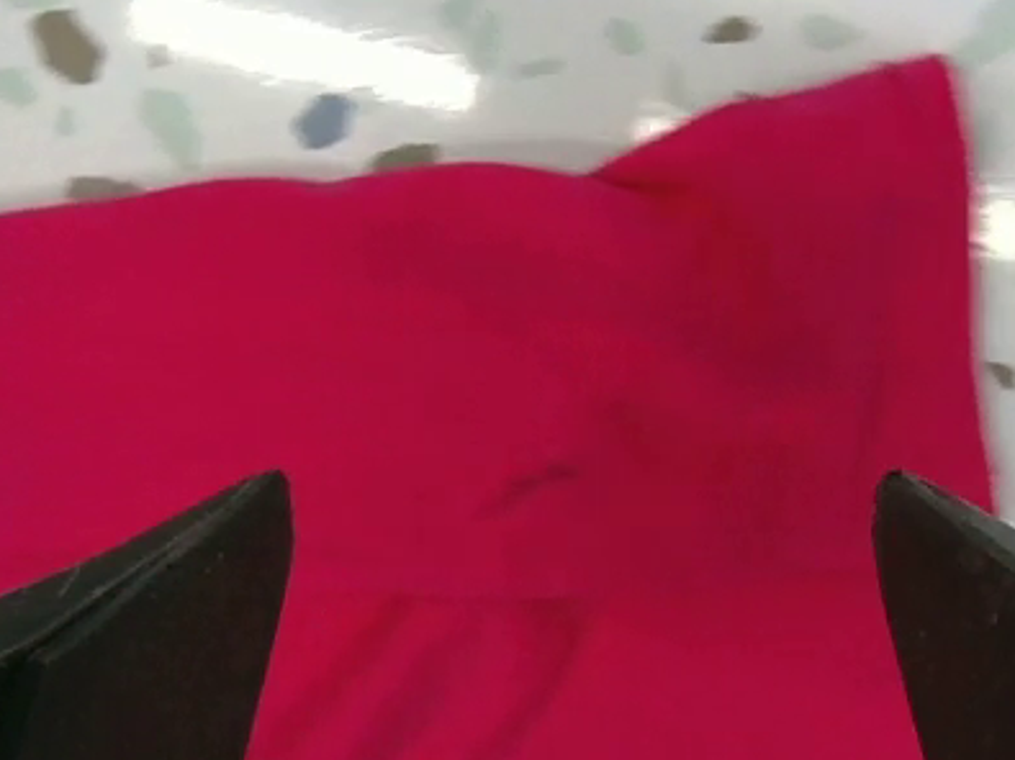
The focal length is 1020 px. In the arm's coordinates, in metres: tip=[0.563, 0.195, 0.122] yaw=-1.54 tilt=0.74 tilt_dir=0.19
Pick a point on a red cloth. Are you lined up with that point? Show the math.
Red cloth: at (582, 733)
Spot straight below the gripper: (639, 398)
Gap right in the image: about -0.015 m
Gap up in the image: about -0.091 m
Image right, in the arm's axes = (cos(yaw), sin(yaw)) = (cos(-1.54), sin(-1.54)) = (0.031, -1.000)
Image up, in the arm's axes = (-sin(yaw), cos(yaw)) = (1.000, 0.031)
Move = gap right * image right + gap up * image up = -0.015 * (0.031, -1.000) + (-0.091) * (1.000, 0.031) = (-0.091, 0.012) m
Goal = tip + move = (0.563, 0.195) + (-0.091, 0.012) = (0.472, 0.207) m
Distance to move = sqrt((-0.091)^2 + 0.012^2) = 0.092 m
Lined up (within 0.02 m)? 0.092 >= 0.02, so no
